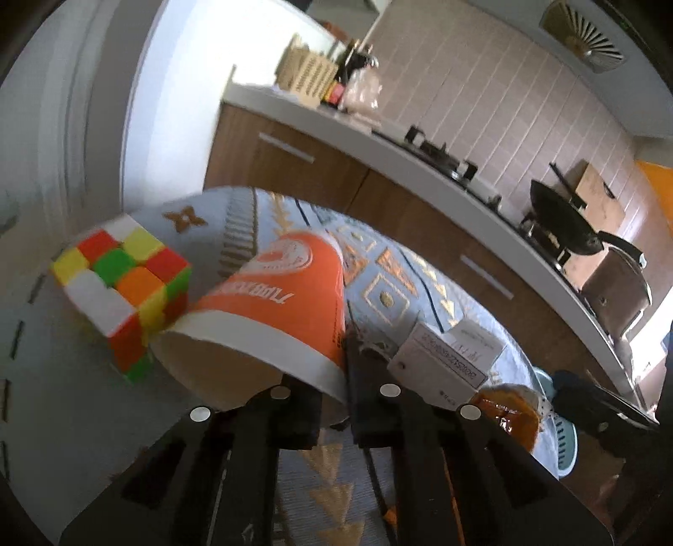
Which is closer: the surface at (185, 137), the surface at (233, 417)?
surface at (233, 417)
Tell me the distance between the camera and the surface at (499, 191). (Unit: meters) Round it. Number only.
0.81
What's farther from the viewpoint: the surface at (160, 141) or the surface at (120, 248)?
surface at (160, 141)
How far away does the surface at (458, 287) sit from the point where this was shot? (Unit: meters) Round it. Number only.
0.34
